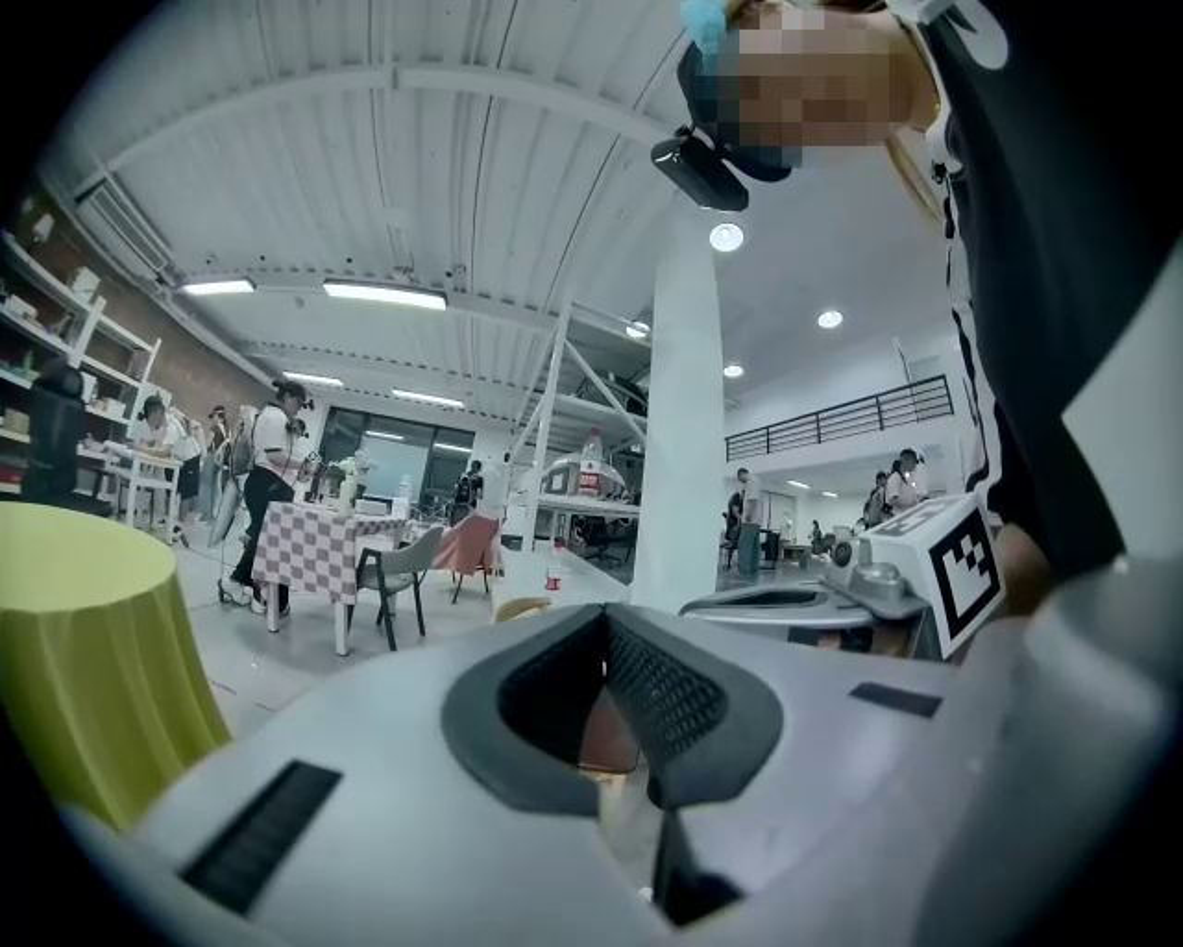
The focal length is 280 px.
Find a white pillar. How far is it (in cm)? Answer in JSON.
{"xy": [684, 452], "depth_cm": 102.5}
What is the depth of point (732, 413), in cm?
794.3
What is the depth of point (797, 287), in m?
3.759
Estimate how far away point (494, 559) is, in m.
2.761
